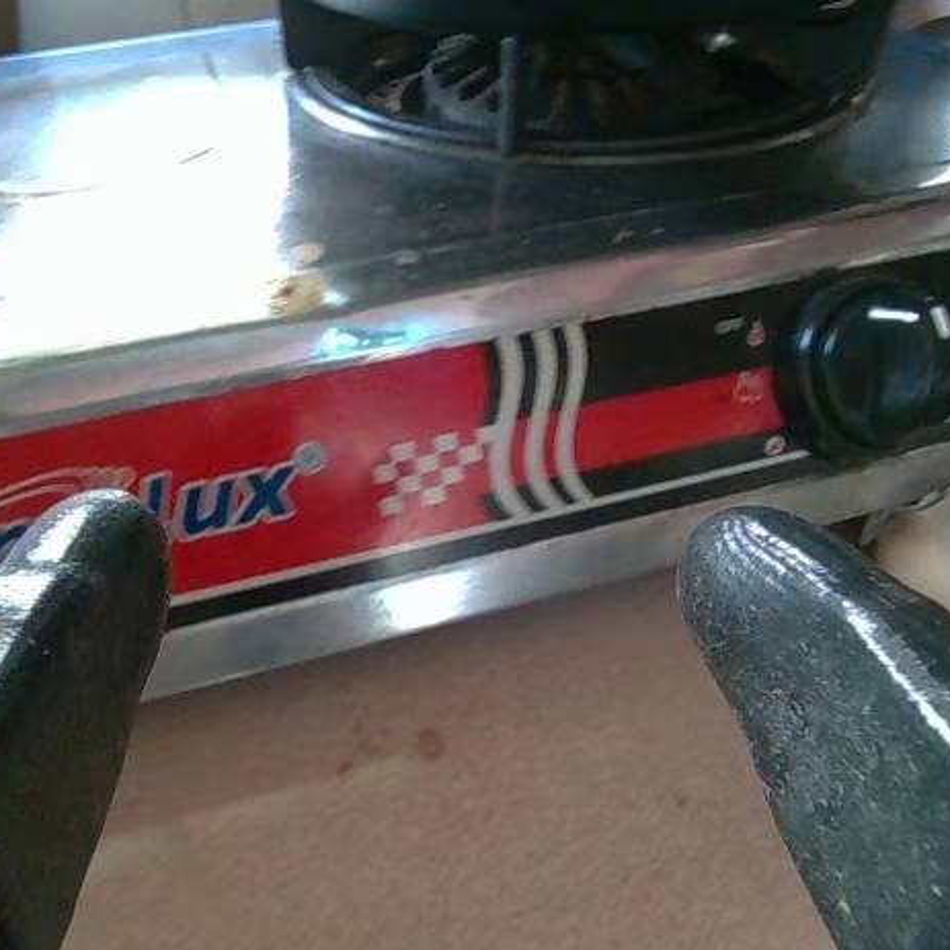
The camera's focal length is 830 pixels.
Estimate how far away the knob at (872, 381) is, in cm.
22.5
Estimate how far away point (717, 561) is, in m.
0.09
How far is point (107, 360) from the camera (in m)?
0.19
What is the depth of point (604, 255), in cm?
21.4
